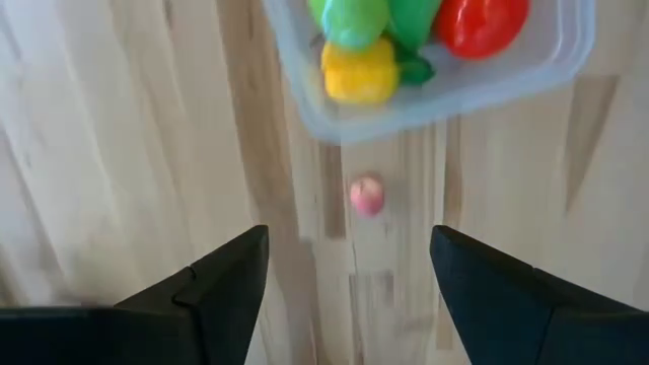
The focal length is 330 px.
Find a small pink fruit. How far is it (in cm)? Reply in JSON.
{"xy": [366, 191], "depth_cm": 27.1}
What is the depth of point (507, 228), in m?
0.298
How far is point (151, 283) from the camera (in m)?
0.365
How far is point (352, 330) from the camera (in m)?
0.365
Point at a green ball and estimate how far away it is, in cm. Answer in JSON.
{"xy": [352, 20], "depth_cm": 19.2}
